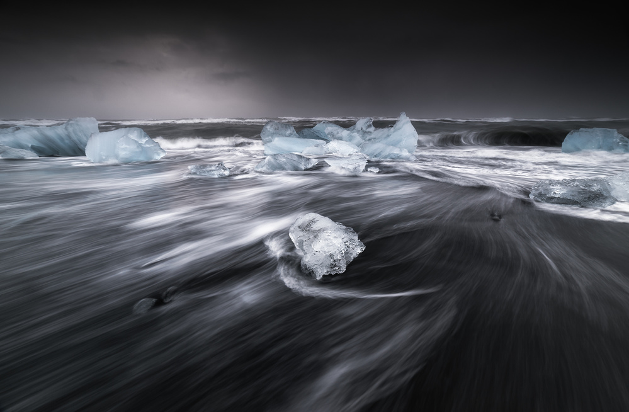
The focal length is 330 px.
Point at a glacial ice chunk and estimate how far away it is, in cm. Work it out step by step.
Location: (574, 192)
Edge pixels: (531, 190), (611, 194)
Apparent span = sqrt((611 - 531)**2 + (194 - 190)**2) = 80 px
Physical span ~ 101.2 cm
Distance from the camera = focal length * physical span / apparent span = 330 * 101.2 / 80 = 417.4 cm
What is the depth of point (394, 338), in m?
2.087
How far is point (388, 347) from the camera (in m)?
2.034
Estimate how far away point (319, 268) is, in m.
2.598
